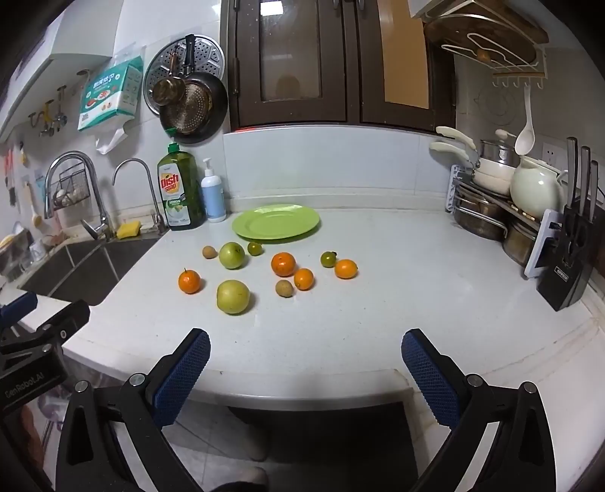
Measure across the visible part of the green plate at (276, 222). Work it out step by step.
Actual size ≈ 22.0 cm
Edges: (232, 227), (319, 217)
Size in the image = √((319 - 232)² + (227 - 217)²) = 88 px
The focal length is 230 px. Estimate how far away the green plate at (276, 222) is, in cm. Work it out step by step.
Depth = focal length · actual size / size in the image = 230 · 22.0 / 88 = 57.5 cm
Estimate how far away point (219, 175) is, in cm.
65.3
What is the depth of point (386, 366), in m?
0.24
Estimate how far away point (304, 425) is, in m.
0.22
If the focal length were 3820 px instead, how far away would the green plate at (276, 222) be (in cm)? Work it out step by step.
Depth = focal length · actual size / size in the image = 3820 · 22.0 / 88 = 955.0 cm
